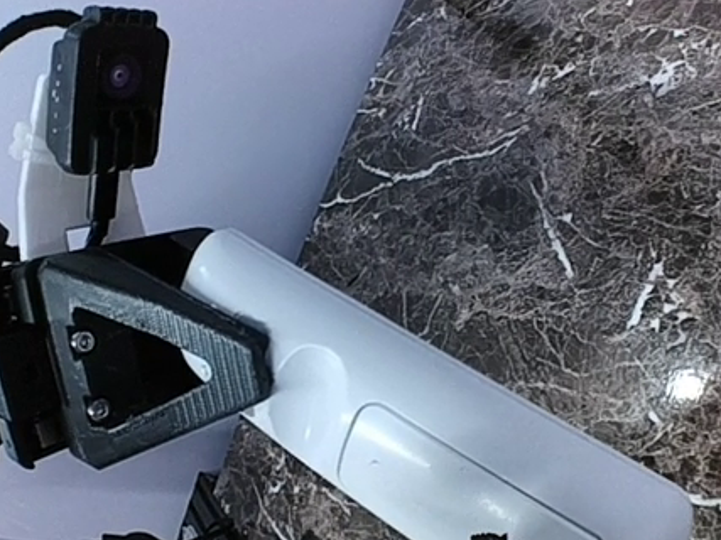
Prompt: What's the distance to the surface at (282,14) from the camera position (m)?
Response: 0.643 metres.

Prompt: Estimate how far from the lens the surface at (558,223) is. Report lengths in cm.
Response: 34.9 centimetres.

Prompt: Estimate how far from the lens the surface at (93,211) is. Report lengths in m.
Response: 0.187 metres.

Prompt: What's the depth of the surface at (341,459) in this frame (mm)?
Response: 125 millimetres.

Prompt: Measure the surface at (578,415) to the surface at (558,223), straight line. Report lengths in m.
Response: 0.124 metres.

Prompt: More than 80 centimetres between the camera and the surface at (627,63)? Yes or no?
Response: No.

